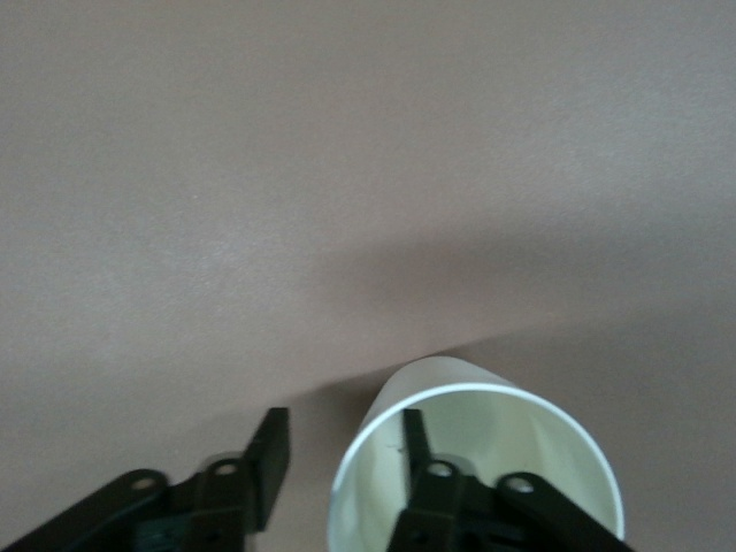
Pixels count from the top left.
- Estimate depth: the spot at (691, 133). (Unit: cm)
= 19.4
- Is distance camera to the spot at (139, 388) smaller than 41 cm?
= Yes.
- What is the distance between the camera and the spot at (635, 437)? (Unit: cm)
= 19.9
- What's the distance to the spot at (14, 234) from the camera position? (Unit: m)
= 0.197
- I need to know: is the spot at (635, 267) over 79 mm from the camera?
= Yes.
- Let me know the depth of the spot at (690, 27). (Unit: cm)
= 19.2
